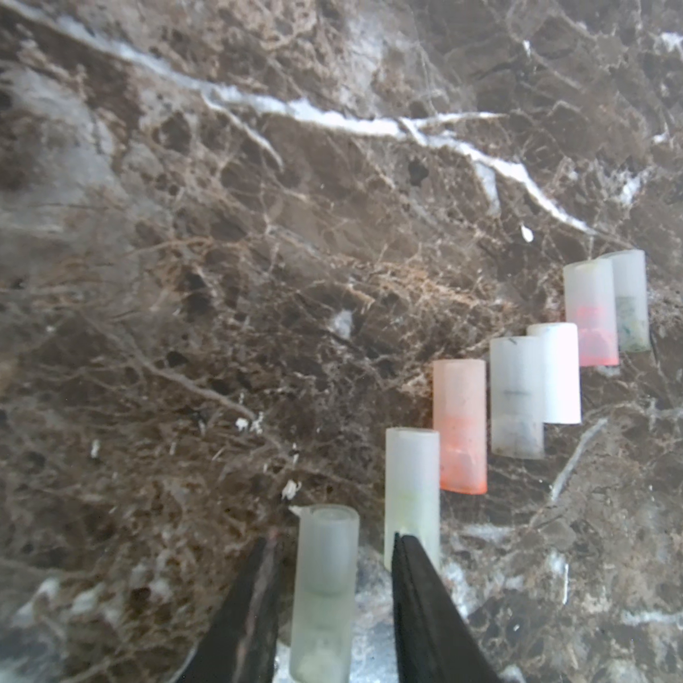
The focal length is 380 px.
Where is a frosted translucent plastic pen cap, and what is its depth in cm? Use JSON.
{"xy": [411, 518], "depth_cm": 10.4}
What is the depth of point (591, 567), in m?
0.141
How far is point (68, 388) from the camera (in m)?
0.086
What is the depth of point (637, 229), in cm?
16.8
